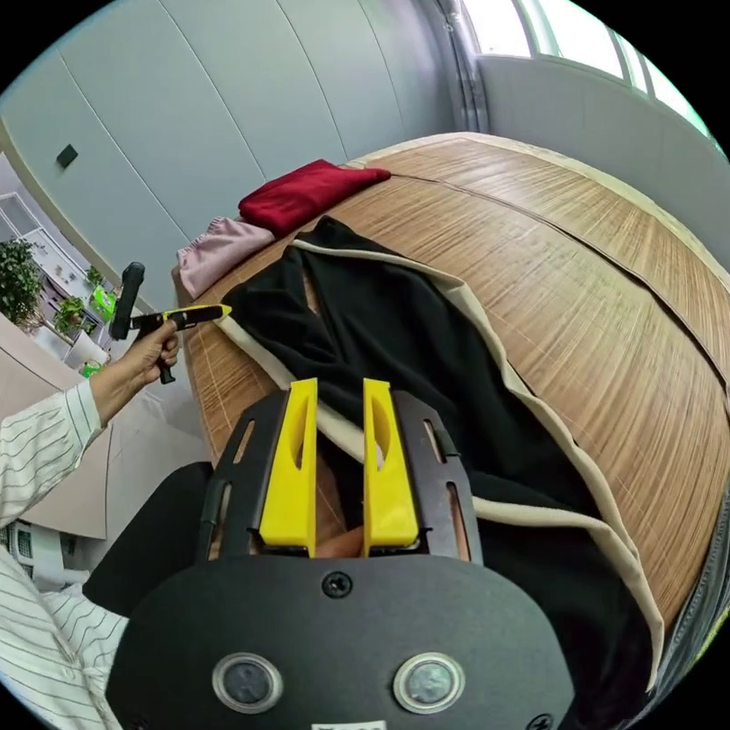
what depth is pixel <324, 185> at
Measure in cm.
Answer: Estimated at 62.2 cm.
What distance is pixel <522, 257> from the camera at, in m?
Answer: Close to 0.384 m.
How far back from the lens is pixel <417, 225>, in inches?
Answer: About 19.4 in from the camera.
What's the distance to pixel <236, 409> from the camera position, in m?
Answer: About 0.330 m.
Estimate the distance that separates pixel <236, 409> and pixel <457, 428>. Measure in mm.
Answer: Somewhere around 298 mm.
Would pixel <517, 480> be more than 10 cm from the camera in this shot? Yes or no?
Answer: yes
